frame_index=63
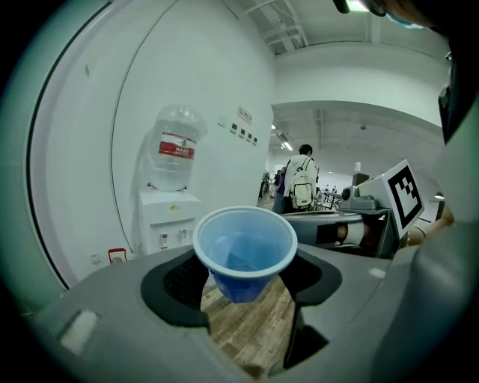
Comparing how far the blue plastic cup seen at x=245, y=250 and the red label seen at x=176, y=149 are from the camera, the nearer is the blue plastic cup.
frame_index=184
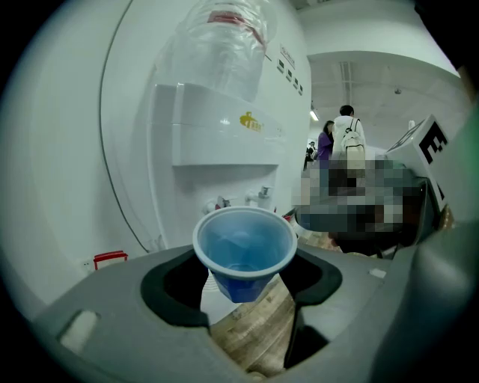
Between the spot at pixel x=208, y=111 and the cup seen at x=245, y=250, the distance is 17.5 cm.
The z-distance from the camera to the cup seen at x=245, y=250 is 12.0 cm.
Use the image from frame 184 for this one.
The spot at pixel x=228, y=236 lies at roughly 11.4 cm from the camera.
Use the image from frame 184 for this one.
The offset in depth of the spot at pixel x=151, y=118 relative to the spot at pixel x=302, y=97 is -75.9 cm.
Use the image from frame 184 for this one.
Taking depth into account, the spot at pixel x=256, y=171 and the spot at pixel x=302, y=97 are 118.0 cm apart.
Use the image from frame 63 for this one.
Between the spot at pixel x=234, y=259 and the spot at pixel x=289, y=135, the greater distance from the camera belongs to the spot at pixel x=289, y=135.
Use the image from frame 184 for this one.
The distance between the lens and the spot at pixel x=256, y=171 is 27.2 cm.
